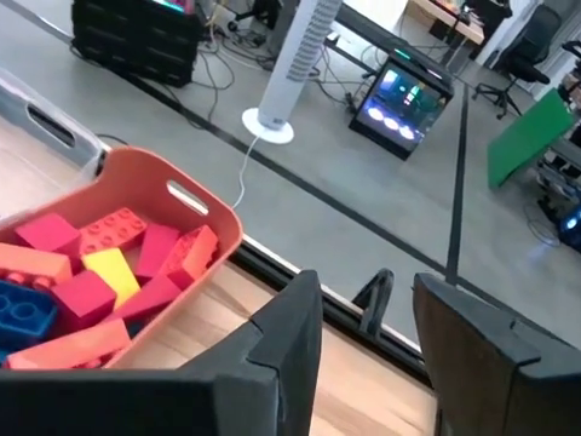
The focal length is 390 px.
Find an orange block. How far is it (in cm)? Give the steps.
Location: (33, 268)
Edges: (5, 280), (12, 244)
Size in the image = √((12 − 5)² + (280 − 244)²) = 37 px
Actual size ≈ 2.5 cm
Distance = focal length × actual size ÷ size in the image = 390 × 2.5 ÷ 37 = 26.4 cm
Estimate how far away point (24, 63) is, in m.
1.818
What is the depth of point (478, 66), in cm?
575.4
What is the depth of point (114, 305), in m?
0.291
